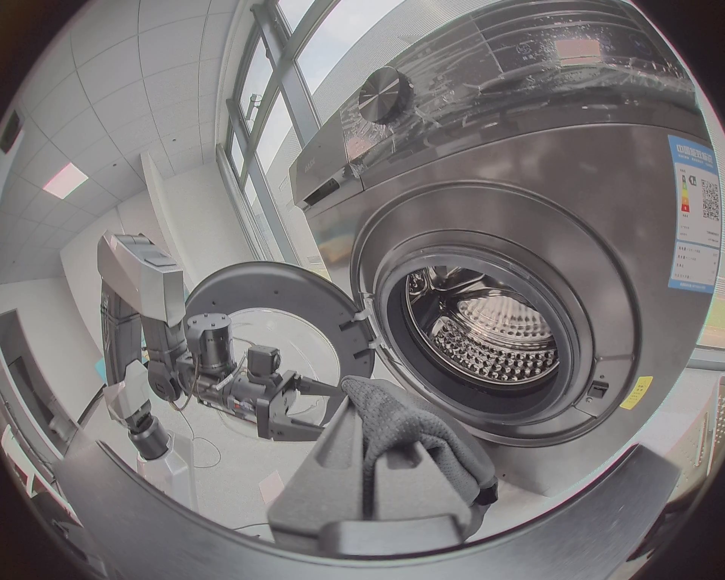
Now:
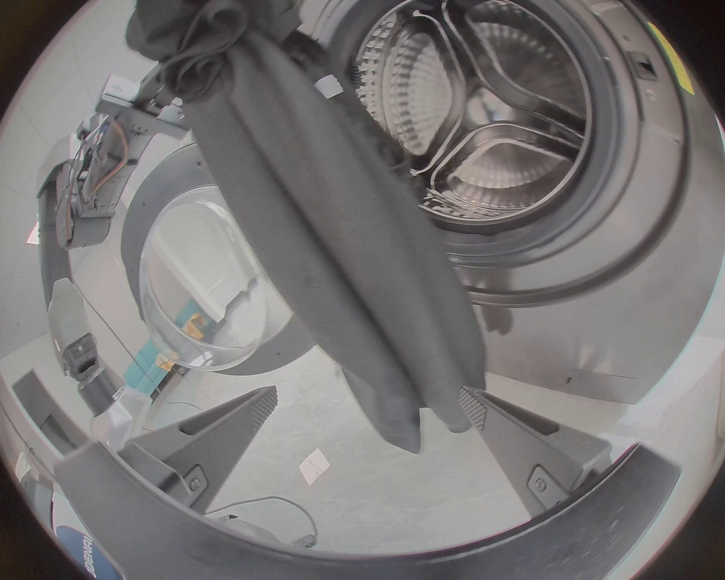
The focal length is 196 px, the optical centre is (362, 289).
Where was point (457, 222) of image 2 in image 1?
[455, 373]
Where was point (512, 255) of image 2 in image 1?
[478, 417]
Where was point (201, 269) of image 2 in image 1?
hidden
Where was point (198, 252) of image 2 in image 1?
hidden
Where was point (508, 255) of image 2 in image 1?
[476, 416]
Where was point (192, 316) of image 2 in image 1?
hidden
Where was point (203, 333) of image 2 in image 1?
hidden
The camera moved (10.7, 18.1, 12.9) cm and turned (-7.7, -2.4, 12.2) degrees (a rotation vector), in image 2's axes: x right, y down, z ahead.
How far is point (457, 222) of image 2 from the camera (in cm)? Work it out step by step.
Same point in image 1: (455, 373)
Lens distortion: too large to triangulate
Depth ≈ 26.3 cm
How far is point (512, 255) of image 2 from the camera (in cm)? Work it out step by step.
Same point in image 1: (478, 417)
Lens distortion: too large to triangulate
Depth ≈ 17.7 cm
